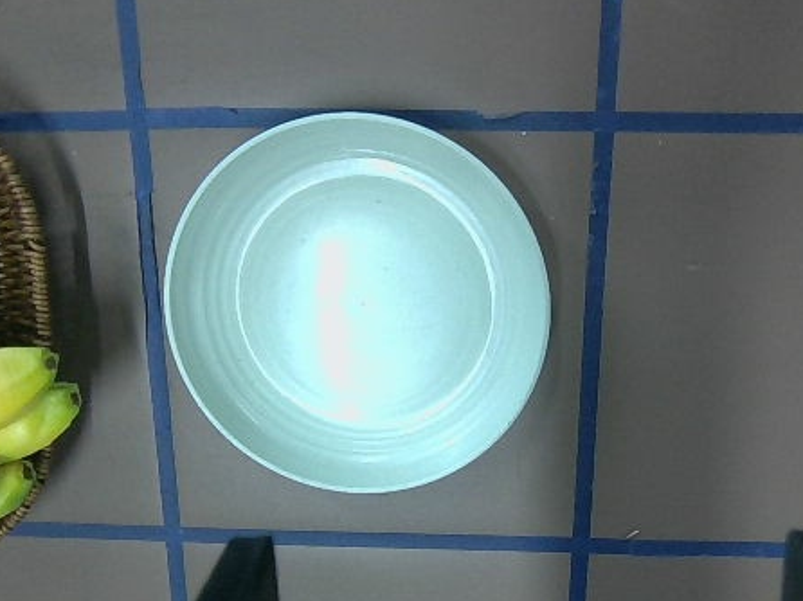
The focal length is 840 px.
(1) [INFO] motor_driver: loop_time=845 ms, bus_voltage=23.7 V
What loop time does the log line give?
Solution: 845 ms
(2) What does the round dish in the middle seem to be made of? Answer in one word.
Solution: Plastic
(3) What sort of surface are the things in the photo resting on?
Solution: They are on a flat grey surface marked into a grid with blue tape.
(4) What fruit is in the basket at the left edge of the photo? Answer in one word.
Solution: Bananas
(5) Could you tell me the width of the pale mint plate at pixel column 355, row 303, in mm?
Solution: 197
